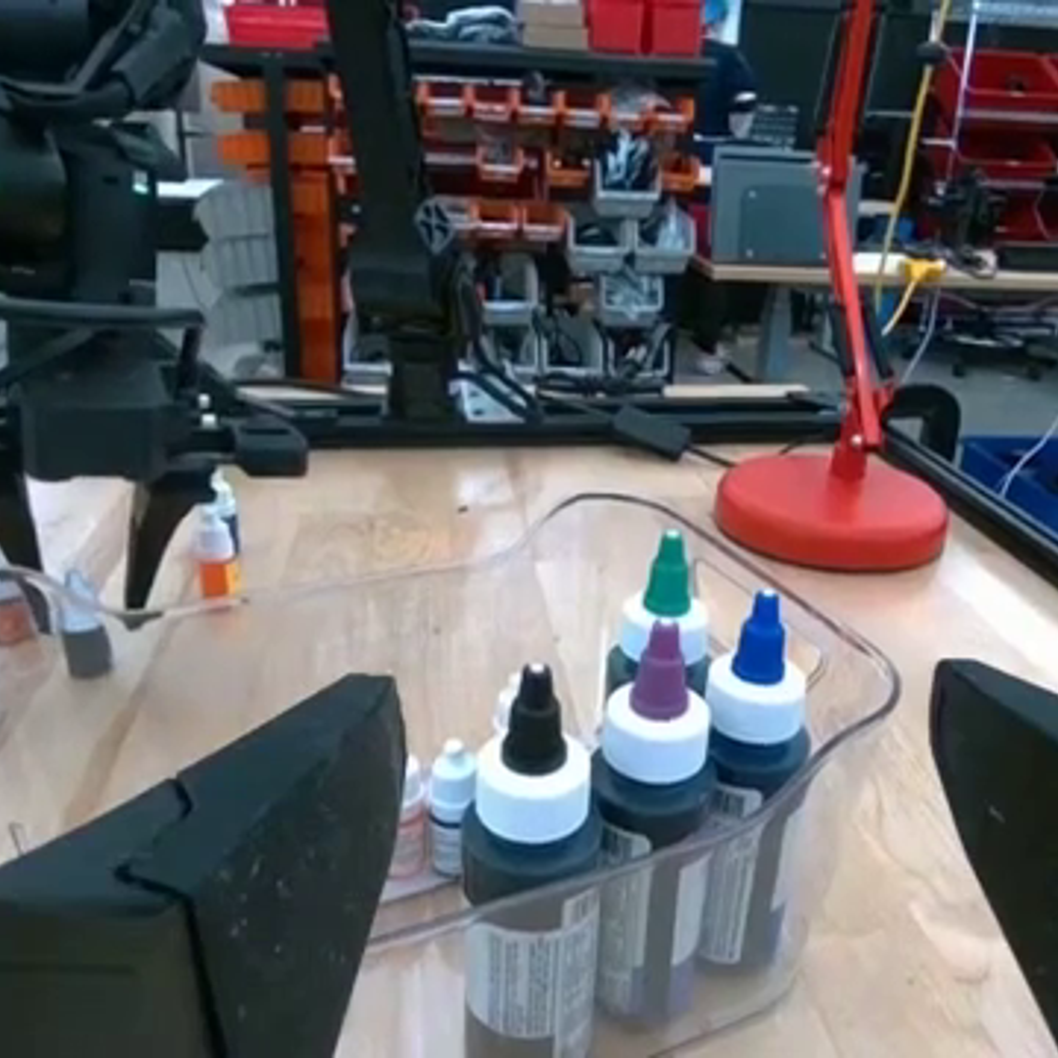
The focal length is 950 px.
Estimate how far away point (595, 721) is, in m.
0.413
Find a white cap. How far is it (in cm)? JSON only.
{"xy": [533, 806], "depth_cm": 22.1}
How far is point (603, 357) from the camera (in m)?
2.315
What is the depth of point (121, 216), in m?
0.365
